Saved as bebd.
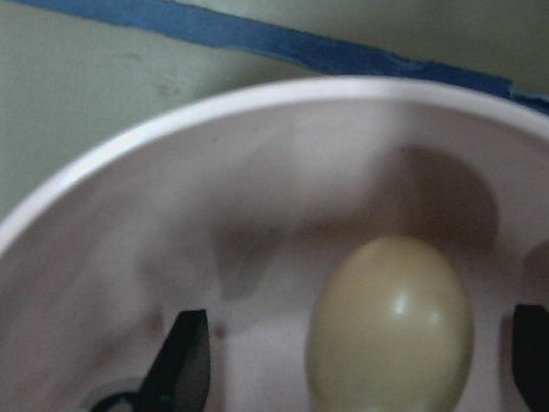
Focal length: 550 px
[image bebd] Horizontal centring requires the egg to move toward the left.
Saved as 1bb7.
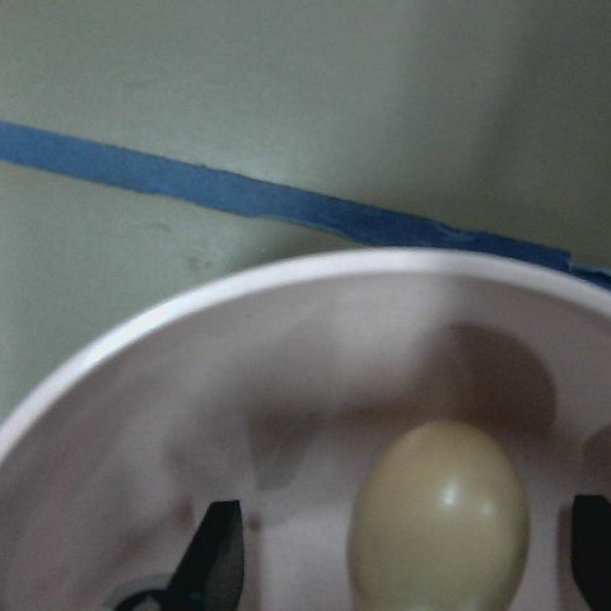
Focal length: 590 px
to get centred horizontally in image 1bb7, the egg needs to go left.
